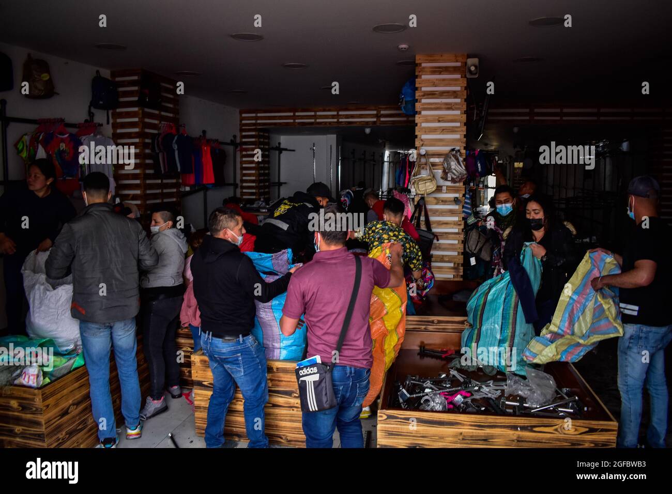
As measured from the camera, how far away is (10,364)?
3588 mm

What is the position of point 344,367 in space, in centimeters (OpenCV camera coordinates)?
(4, 65, 284)

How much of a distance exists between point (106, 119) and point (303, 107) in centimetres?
469

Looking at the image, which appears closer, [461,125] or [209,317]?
[209,317]

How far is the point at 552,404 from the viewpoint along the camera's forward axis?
11.8 ft

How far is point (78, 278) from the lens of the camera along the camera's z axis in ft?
11.6

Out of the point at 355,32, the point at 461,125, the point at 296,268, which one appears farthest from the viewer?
the point at 461,125

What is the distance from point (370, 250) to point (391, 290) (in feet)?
1.30

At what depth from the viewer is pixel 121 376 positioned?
3.79m

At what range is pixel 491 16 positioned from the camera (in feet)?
16.1

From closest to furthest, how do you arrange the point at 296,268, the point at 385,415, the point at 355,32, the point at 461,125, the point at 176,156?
the point at 385,415
the point at 296,268
the point at 355,32
the point at 461,125
the point at 176,156

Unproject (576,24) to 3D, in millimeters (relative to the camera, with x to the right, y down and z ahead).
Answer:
(2329, -2154, 5074)

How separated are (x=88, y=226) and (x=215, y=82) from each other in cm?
537

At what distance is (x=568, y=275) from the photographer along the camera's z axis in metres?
4.24

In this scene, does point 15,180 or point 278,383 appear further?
point 15,180

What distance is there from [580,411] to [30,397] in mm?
3606

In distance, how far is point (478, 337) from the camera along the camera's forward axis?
172 inches

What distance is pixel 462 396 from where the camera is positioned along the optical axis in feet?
12.3

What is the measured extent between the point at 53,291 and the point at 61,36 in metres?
3.25

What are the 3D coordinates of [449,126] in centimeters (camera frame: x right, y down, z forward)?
(140, -148, 646)

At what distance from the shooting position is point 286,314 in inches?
112

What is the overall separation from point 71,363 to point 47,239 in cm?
105

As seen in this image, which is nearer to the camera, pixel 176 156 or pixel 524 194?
pixel 524 194
